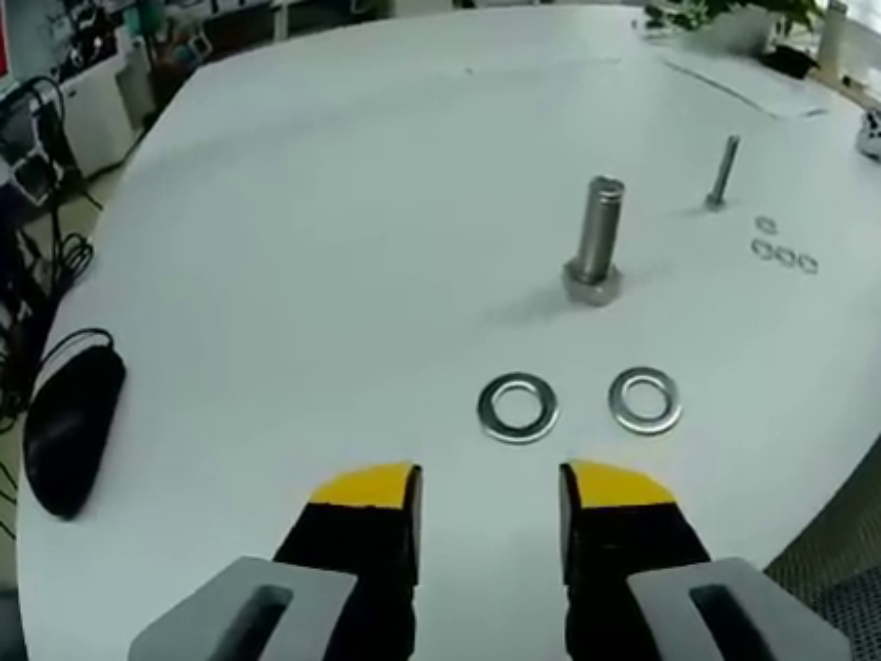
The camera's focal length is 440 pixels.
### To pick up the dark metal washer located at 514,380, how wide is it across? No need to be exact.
4 cm

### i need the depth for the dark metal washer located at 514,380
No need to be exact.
20 cm

